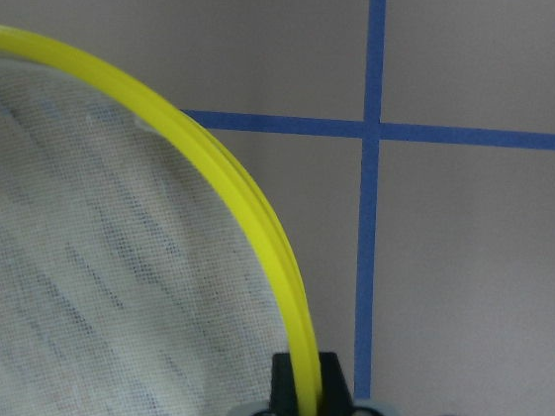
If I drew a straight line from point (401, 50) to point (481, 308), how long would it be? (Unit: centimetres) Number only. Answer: 15.9
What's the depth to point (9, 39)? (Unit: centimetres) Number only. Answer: 12.9
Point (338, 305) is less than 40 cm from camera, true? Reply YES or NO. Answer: YES
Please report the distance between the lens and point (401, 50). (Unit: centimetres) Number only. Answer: 27.0
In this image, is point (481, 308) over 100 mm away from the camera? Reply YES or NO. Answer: YES
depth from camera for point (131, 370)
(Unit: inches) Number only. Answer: 6.8
